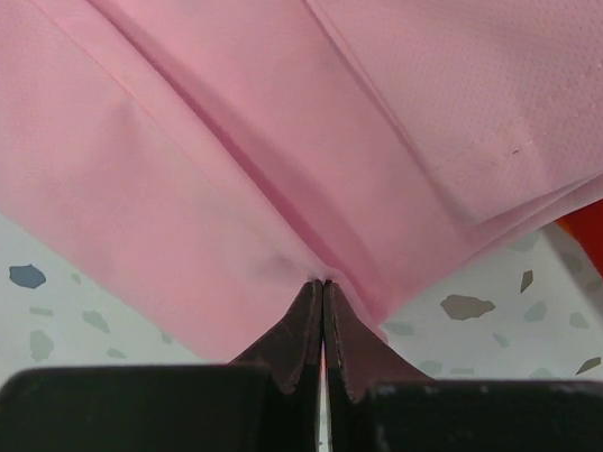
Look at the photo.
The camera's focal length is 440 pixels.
camera depth of point (526, 346): 0.19 metres
point (398, 278) depth estimate: 0.17 metres
viewer distance to point (40, 169): 0.17 metres
lens-to-point (34, 60) distance: 0.16 metres
